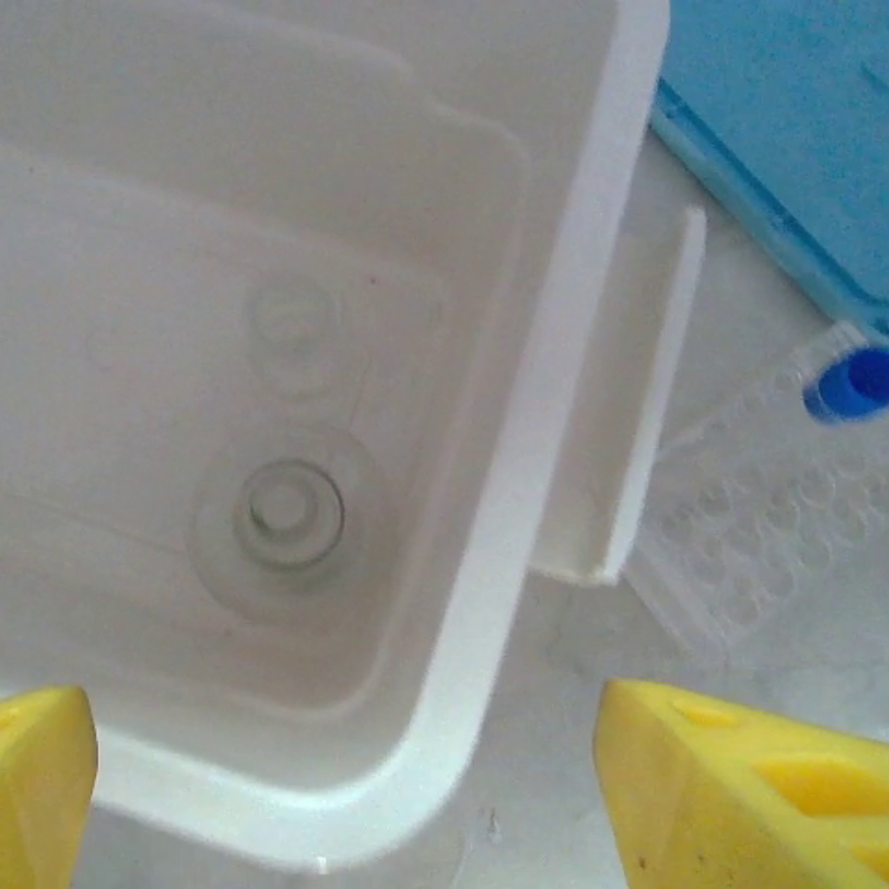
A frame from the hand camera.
- how much further forward from the fingertips to the flat blue lid @ 830,130
In millimetres, please. Just the number.
= 320
- I'm teleoperating. How do I nudge the gripper in its own frame to get to the white tub @ 571,354 in millimetres? Just the number. Count left and up and forward as positive.
= -50, 22, 81
- I need to point straight at the flat blue lid @ 830,130. How much left/right, how much up/down in millimetres? Just the number. Count left and up as positive.
= -244, 57
